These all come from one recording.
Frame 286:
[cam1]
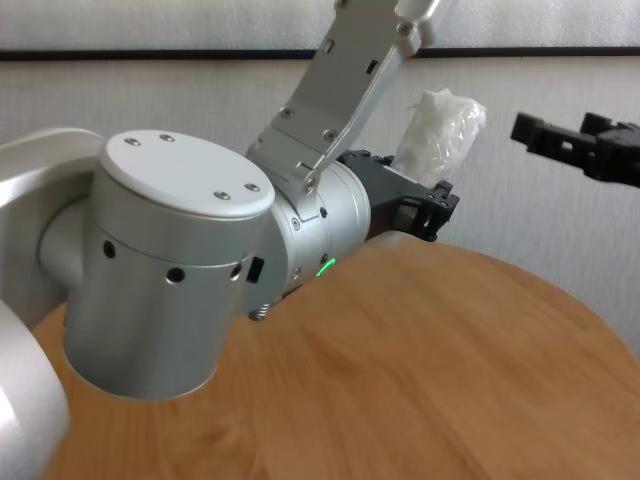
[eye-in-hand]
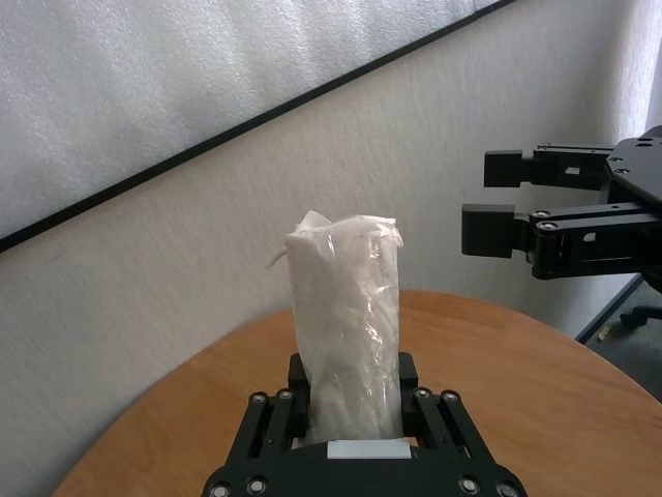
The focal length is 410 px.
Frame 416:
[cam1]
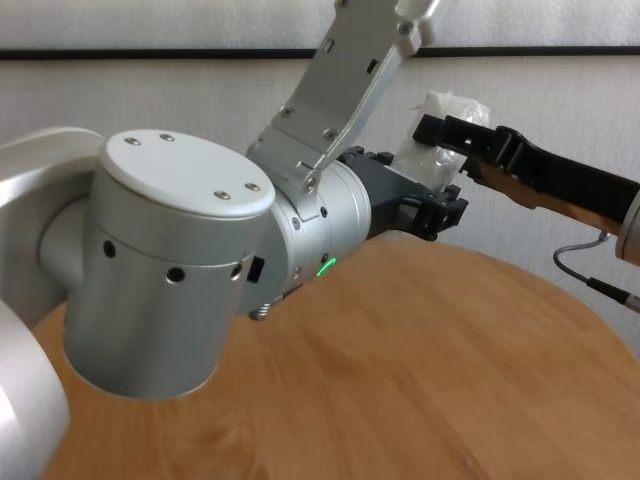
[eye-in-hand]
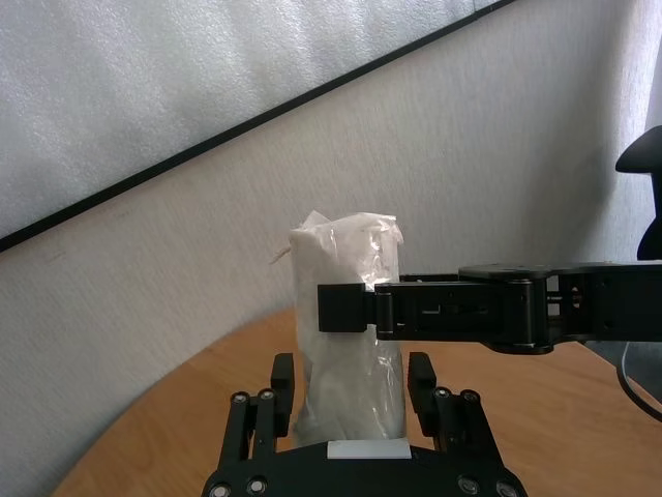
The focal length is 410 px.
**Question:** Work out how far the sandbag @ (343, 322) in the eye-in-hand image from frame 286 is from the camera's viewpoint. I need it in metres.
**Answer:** 0.149 m

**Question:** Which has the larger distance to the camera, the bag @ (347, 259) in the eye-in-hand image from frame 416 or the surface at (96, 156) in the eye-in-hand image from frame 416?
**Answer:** the surface at (96, 156) in the eye-in-hand image from frame 416

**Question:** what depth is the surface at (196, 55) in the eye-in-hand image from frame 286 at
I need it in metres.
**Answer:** 0.435 m

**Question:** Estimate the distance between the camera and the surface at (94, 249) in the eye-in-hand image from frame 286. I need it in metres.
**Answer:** 0.453 m

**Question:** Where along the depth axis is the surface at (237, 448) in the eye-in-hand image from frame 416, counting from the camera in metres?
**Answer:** 0.122 m

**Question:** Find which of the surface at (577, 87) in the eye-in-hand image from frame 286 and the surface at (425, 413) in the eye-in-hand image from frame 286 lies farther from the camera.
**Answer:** the surface at (577, 87) in the eye-in-hand image from frame 286

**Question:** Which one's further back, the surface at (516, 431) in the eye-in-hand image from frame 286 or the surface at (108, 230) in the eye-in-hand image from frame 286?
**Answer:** the surface at (108, 230) in the eye-in-hand image from frame 286

